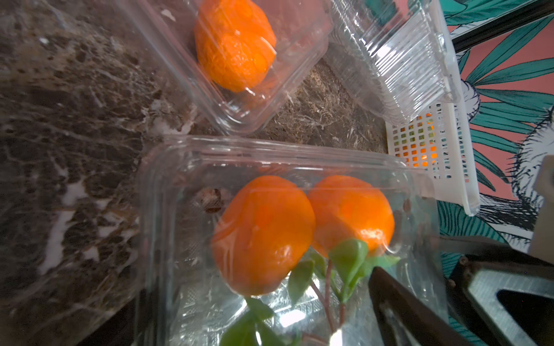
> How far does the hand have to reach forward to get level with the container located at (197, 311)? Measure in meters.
0.009 m.
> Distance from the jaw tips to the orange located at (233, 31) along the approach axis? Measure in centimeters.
8.3 cm.
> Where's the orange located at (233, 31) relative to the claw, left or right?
Left.
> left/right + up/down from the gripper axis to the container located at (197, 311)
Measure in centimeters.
4.8 cm to the left, 4.4 cm down.
